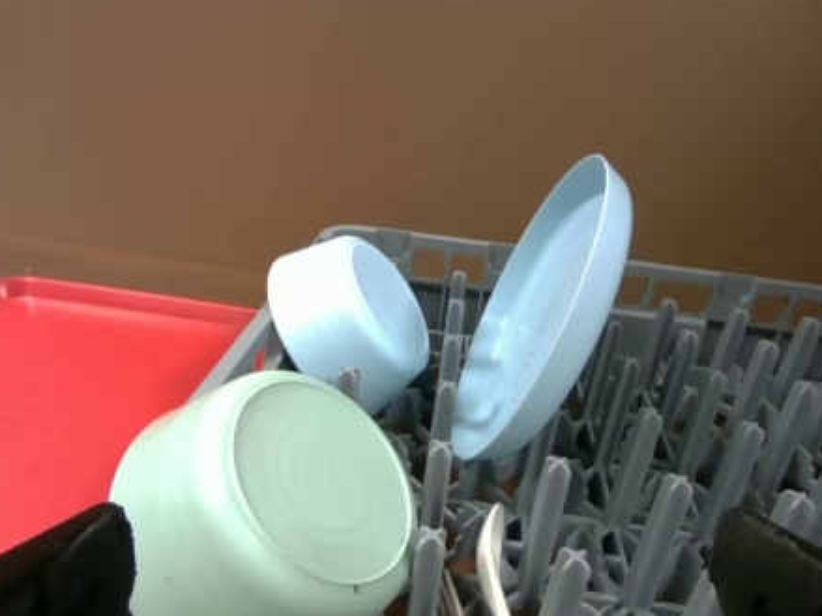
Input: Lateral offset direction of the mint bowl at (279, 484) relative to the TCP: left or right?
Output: left
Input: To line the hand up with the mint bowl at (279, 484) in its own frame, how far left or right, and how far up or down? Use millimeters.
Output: left: 49 millimeters / down: 67 millimeters
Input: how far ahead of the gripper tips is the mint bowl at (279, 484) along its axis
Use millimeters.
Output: 91 millimeters
